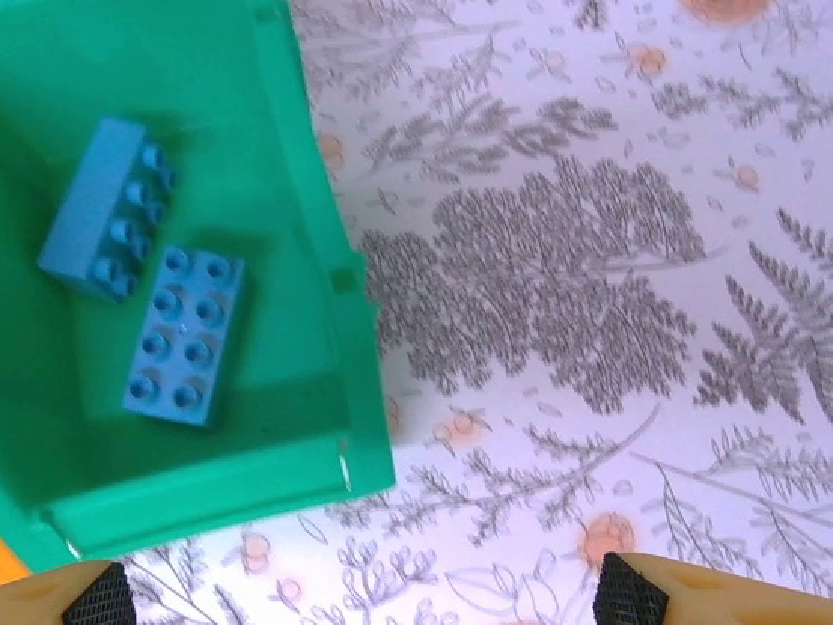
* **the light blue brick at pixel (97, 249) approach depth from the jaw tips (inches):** 5.4
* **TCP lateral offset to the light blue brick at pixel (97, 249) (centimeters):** 9.3 to the left
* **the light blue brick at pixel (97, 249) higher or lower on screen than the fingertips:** higher
